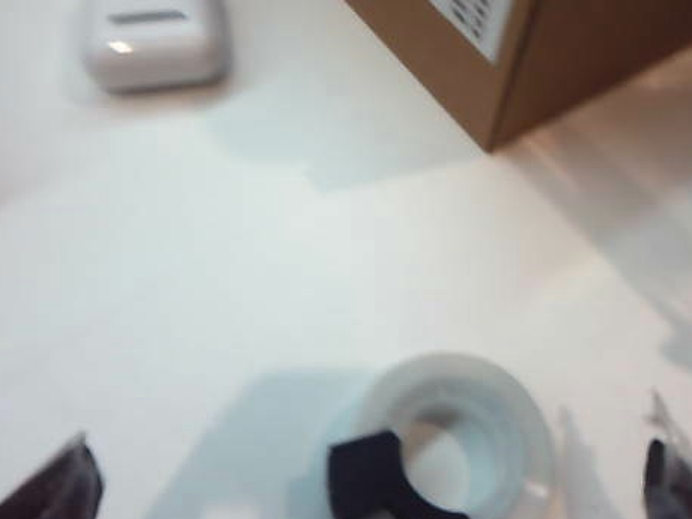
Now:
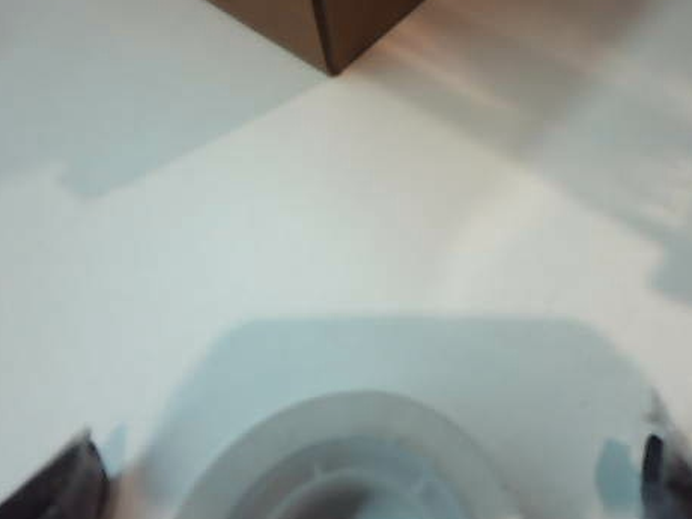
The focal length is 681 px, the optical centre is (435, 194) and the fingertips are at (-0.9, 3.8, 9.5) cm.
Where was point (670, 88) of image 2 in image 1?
out of view
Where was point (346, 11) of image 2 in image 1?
[512, 119]
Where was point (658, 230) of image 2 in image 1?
[676, 317]
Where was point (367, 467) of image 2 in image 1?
[470, 400]
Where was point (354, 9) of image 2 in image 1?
[516, 118]
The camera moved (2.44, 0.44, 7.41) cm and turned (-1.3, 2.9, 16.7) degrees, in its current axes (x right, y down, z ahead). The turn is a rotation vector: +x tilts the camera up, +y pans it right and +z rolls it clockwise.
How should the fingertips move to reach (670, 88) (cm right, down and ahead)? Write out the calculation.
Match in image 1: out of view, so can't triangulate
Estimated depth ≈ 14.7 cm
Right of the camera = (x - centre x) × depth / focal length = (670 - 435) × 14.7 / 681 = 5.1 cm
Down from the camera = (y - centre y) × depth / focal length = (88 - 194) × 14.7 / 681 = -2.3 cm
Offset = (right, down, depth) - fingertips = (5.1, -2.3, 14.7) - (-0.9, 3.8, 9.5) = (6.0, -6.1, 5.2) cm
Would closing now pinch that exact spot? no
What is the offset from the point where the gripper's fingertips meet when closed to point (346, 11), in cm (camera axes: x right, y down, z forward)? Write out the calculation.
Match in image 1: (512, 119)
Lens distortion: small
Without the rotation = (512, 119) rotated by (1.3, -2.9, -16.7) degrees = (451, 90)
Shift in x = 451 - 346 = 105 px
Pixels from centre = 451 - 435 = 16 px
Depth = (focal length × move right - pixels from centre × move ahead) / shift = (681 × 2.44 - 16 × 7.41) / 105 = (1661.64 - 118.56) / 105 = 1543.08 / 105 = 14.7 cm
Right of the camera = (x - centre x) × depth / focal length = (346 - 435) × 14.7 / 681 = -1.9 cm
Down from the camera = (y - centre y) × depth / focal length = (11 - 194) × 14.7 / 681 = -4.0 cm
Offset = (right, down, depth) - fingertips = (-1.9, -4.0, 14.7) - (-0.9, 3.8, 9.5) = (-1.0, -7.8, 5.2) cm
Would closing now pinch that exact spot? no
